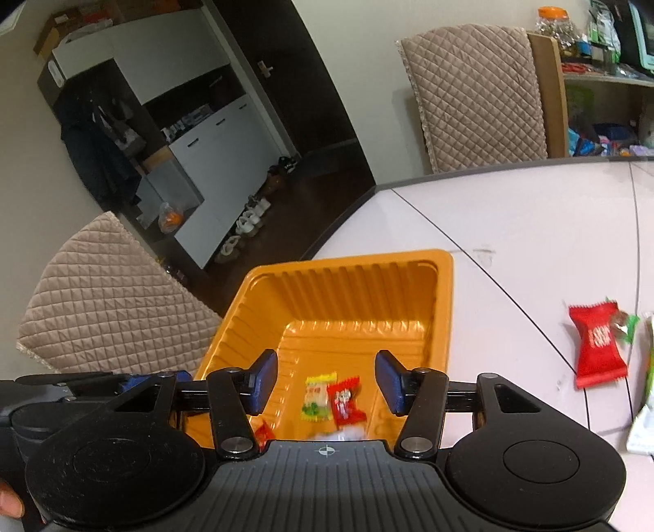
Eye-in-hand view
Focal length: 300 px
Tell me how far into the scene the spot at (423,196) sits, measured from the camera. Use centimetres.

42.5 centimetres

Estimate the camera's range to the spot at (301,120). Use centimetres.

271.5 centimetres

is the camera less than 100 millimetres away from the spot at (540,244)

No

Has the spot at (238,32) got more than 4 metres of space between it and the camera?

No

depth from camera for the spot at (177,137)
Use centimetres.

190.9 centimetres

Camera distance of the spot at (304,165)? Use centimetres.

281.3 centimetres

